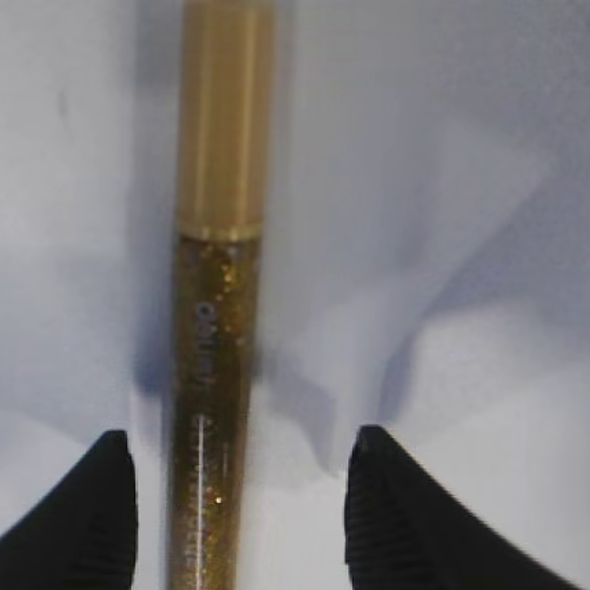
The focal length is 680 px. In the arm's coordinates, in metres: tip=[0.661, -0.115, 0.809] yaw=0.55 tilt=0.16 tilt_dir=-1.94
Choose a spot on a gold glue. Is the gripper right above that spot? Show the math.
Gold glue: at (213, 346)
Spot straight below the gripper: (237, 448)
Error right in the image ≈ -0.004 m
Error up in the image ≈ 0.021 m
Image right, in the arm's axes = (cos(yaw), sin(yaw)) = (cos(0.55), sin(0.55)) = (0.853, 0.523)
Image up, in the arm's axes = (-sin(yaw), cos(yaw)) = (-0.523, 0.853)
Move = error right · image right + error up · image up = -0.004 · (0.853, 0.523) + 0.021 · (-0.523, 0.853) = (-0.014, 0.016) m
Goal = tip + move = (0.661, -0.115) + (-0.014, 0.016) = (0.647, -0.099) m
Length of the move = √((-0.014)² + 0.016²) = 0.021 m
Lined up (within 0.02 m)? 0.021 ≥ 0.02, so no
